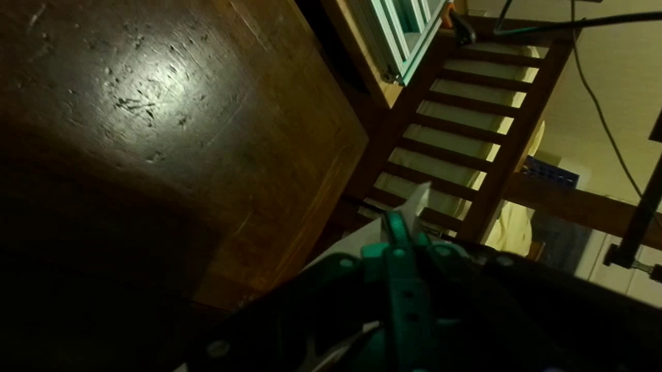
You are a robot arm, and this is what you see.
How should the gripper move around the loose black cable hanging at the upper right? Move slowly and keep clear of the cable so that it doesn't snag.
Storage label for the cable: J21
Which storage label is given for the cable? Label J21
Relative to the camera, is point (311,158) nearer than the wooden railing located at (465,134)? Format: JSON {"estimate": true}
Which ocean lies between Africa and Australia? The Indian Ocean lies between Africa and Australia.
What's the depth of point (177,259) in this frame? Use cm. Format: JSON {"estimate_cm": 39.3}
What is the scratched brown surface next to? It is next to a wooden frame with a row of slats.
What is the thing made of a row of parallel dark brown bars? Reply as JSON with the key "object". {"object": "wooden slatted railing"}
